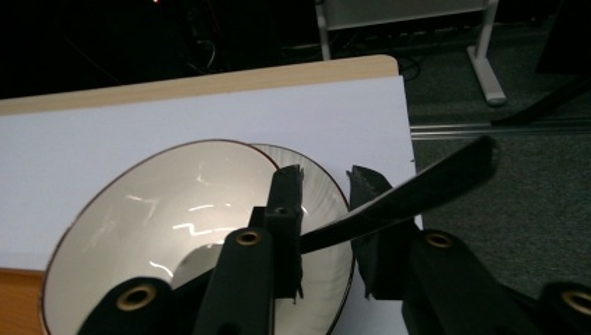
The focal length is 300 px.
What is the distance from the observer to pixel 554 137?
1.067 meters

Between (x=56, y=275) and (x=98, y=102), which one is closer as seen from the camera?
(x=56, y=275)

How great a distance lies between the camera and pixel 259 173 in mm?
167

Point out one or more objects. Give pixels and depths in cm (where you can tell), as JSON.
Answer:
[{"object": "dark spoon handle", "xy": [431, 184]}, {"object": "bowl", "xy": [160, 210], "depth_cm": 17.9}]

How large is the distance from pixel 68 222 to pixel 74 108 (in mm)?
313

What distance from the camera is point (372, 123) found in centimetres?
27.2

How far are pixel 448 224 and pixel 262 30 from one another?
1.143 meters

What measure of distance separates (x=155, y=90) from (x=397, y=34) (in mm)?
1752

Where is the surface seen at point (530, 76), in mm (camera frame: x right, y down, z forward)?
(1045, -405, 1335)

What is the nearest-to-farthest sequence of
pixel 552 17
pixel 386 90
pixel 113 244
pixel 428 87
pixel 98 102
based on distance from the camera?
pixel 113 244, pixel 386 90, pixel 98 102, pixel 428 87, pixel 552 17

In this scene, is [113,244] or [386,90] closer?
[113,244]

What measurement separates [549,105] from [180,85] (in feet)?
3.954

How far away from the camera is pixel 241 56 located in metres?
1.667

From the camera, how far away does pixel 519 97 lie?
1.254m

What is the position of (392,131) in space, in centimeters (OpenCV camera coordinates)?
(8.3, -3.0, 25.8)

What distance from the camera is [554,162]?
39.18 inches

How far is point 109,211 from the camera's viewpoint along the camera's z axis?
16.4cm

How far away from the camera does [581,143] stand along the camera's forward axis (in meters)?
1.027
